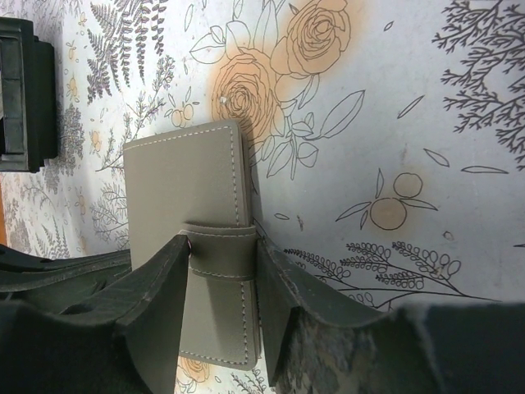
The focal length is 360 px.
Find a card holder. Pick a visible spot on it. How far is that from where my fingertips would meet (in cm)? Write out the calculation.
Where the fingertips would meet: at (222, 244), depth ≈ 14.9 cm
Card holder: at (185, 164), depth ≈ 16.3 cm
Ahead = object depth - fingertip depth = 16.3 - 14.9 = 1.4 cm
Right of the fingertips ≈ -1.7 cm
Down from the fingertips ≈ -3.5 cm
Distance = sqrt(ahead^2 + right^2 + down^2) = sqrt(1.4^2 + (-1.7)^2 + (-3.5)^2) = 4.1 cm
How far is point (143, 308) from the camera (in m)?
0.075
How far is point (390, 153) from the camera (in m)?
0.111
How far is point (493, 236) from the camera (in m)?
0.093
